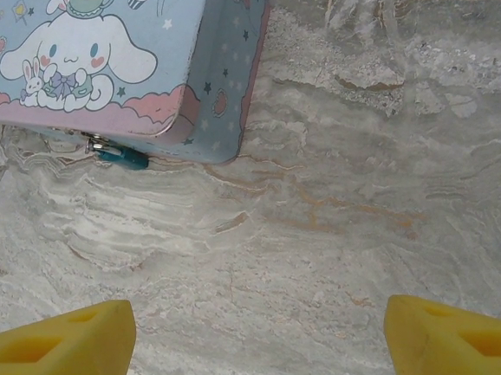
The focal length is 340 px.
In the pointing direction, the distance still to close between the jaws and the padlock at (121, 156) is 14.9 cm.
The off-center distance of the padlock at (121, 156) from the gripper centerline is 9.4 cm to the left.
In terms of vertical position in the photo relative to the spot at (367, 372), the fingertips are further up.
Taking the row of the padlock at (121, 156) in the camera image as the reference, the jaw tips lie below it.
